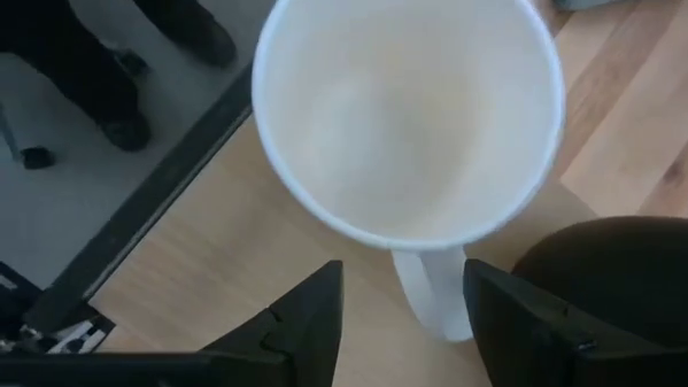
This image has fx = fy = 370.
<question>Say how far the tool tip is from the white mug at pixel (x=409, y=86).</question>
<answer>6.1cm</answer>
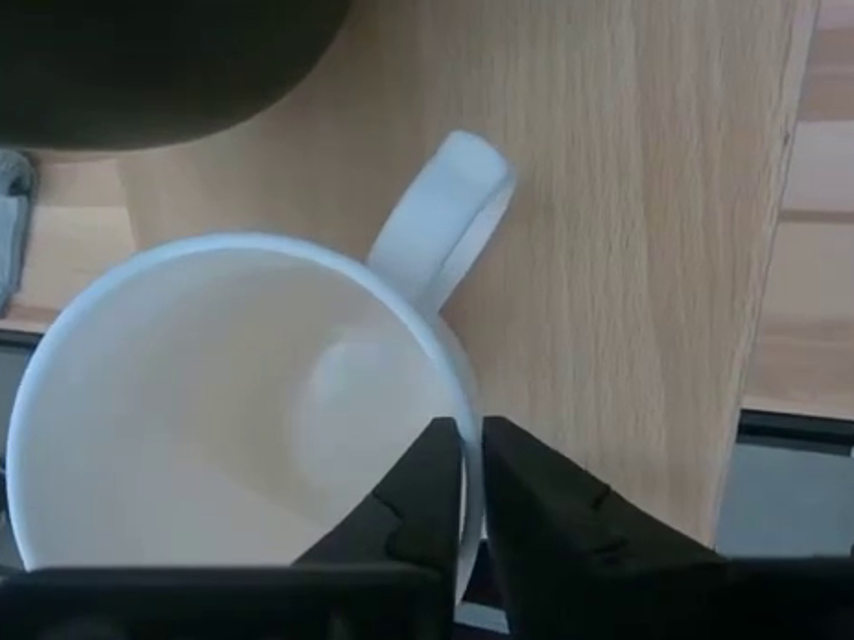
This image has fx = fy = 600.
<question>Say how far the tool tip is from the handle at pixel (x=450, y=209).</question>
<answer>4.3cm</answer>
